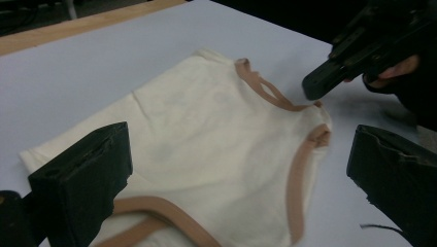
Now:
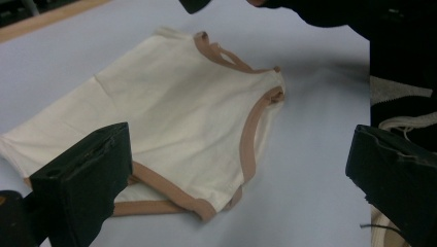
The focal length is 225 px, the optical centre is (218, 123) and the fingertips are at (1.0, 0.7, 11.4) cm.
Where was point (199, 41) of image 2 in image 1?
[240, 68]
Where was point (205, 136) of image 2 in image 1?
[246, 180]
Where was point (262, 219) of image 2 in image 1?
out of view
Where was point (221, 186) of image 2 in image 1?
[264, 246]
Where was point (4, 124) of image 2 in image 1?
[36, 136]
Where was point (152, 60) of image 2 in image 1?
[191, 82]
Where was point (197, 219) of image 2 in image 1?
out of view
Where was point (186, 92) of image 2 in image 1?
[225, 123]
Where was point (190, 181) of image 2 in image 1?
[229, 235]
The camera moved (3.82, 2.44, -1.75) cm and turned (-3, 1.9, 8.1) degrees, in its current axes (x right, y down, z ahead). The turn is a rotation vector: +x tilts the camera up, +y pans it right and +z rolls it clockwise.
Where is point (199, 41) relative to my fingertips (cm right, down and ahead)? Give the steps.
Match in image 1: (240, 68)
Lens distortion: small
Corrected for the turn = (240, 68) rotated by (3, -1.9, -8.1) degrees = (224, 53)
Parallax in x = 224 - 199 = 25 px
Pixels from centre = 224 - 218 = 6 px
Depth = (focal length * move right - pixels from centre * move ahead) / parallax = (225 * 3.82 - 6 * (-1.75)) / 25 = (859.5 - (-10.5)) / 25 = 870 / 25 = 34.8 cm
Right of the camera = (x - centre x) * depth / focal length = (199 - 218) * 34.8 / 225 = -2.9 cm
Down from the camera = (y - centre y) * depth / focal length = (41 - 123) * 34.8 / 225 = -12.7 cm
From the fingertips = (right, down, depth) - fingertips = (-2.9, -12.7, 34.8) - (1.0, 0.7, 11.4) = (-3.9, -13.4, 23.4) cm
Between the fingers? no
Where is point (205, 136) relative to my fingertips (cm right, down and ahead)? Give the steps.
Match in image 1: (246, 180)
Lens distortion: small
Corrected for the turn = (246, 180) rotated by (3, -1.9, -8.1) degrees = (245, 164)
Parallax in x = 245 - 205 = 40 px
Pixels from centre = 245 - 218 = 27 px
Depth = (focal length * move right - pixels from centre * move ahead) / parallax = (225 * 3.82 - 27 * (-1.75)) / 40 = (859.5 - (-47.25)) / 40 = 906.75 / 40 = 22.7 cm
Right of the camera = (x - centre x) * depth / focal length = (205 - 218) * 22.7 / 225 = -1.3 cm
Down from the camera = (y - centre y) * depth / focal length = (136 - 123) * 22.7 / 225 = 1.3 cm
From the fingertips = (right, down, depth) - fingertips = (-1.3, 1.3, 22.7) - (1.0, 0.7, 11.4) = (-2.3, 0.6, 11.3) cm
Between the fingers? no
